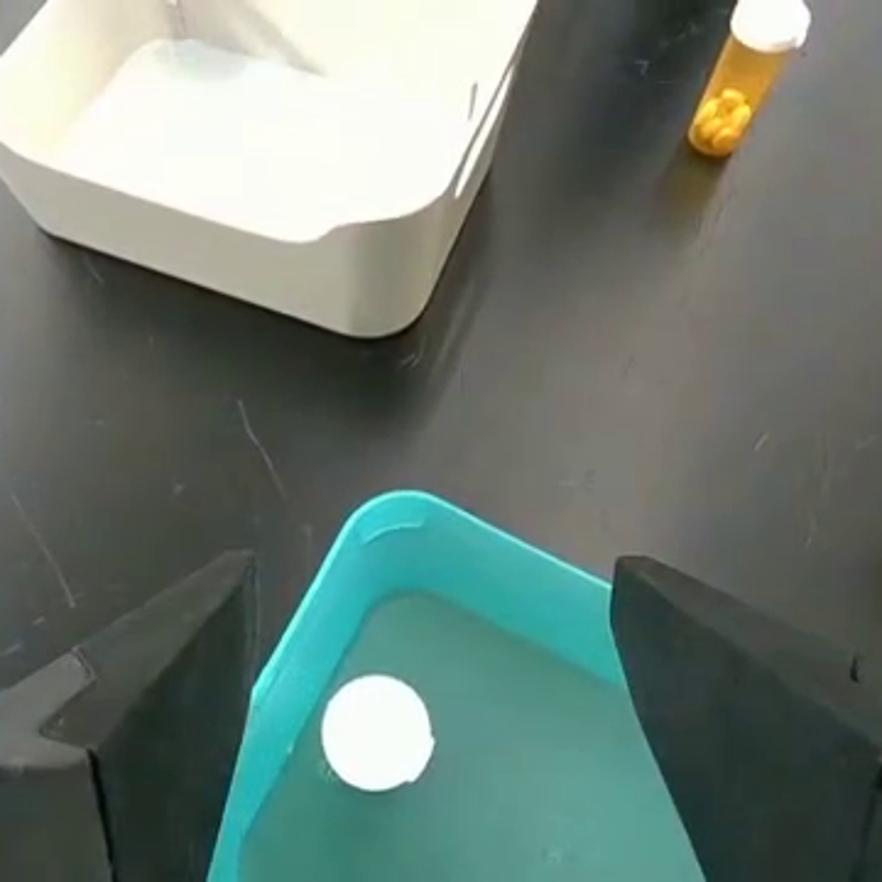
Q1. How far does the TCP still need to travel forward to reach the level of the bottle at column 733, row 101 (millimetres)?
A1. 257 millimetres

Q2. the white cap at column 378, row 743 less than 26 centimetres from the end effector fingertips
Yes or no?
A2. yes

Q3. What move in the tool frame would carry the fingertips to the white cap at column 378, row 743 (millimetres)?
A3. left: 7 millimetres; down: 87 millimetres; forward: 70 millimetres

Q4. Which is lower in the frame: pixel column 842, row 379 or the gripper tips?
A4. the gripper tips

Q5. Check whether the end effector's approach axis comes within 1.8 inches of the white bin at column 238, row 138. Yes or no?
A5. no

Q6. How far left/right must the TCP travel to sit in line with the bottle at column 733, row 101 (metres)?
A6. right: 0.140 metres

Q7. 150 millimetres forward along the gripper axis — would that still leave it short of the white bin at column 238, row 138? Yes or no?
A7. yes

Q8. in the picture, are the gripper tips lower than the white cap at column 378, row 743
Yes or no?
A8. no

